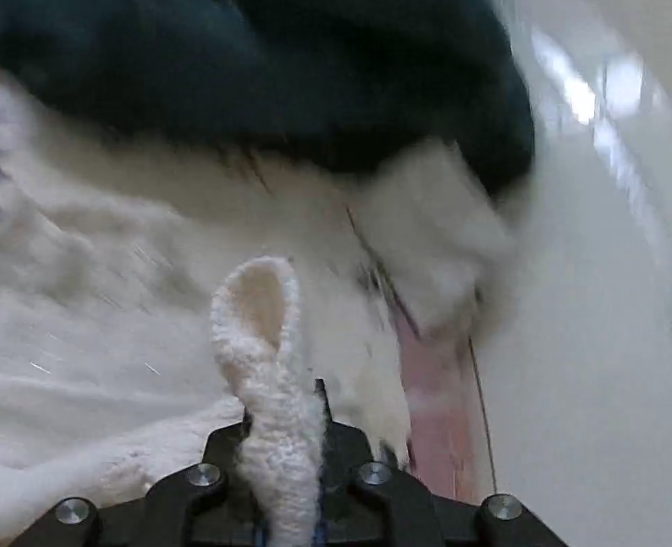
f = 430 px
From the camera's point of view, how much farther is the spot at [125, 6] than the spot at [84, 520], in metres? Roughly is fine. Return JSON.
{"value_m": 0.18}
From the camera's point of view, how much farther is the spot at [519, 202] than the spot at [85, 510], in metres? Roughly is fine. Return JSON.
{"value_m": 0.52}
